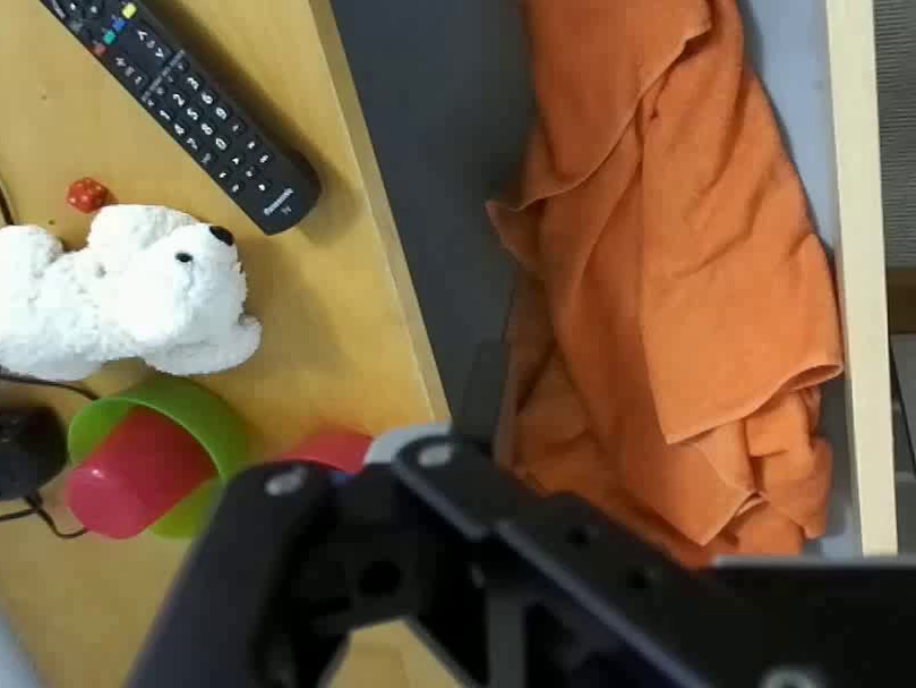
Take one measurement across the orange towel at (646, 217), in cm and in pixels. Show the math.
Physical span ≈ 26.1 cm
Endpoints: (493, 223), (807, 211)
Span in pixels = √((807 - 493)² + (223 - 211)²) = 314 px
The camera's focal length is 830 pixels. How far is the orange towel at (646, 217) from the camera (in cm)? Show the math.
Distance from the camera = focal length · physical span / span in pixels = 830 · 26.1 / 314 = 69.0 cm
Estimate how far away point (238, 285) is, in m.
0.505
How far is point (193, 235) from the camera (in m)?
0.487
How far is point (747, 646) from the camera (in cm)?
7.3
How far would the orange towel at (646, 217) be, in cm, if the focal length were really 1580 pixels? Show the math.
Distance from the camera = focal length · physical span / span in pixels = 1580 · 26.1 / 314 = 131.3 cm
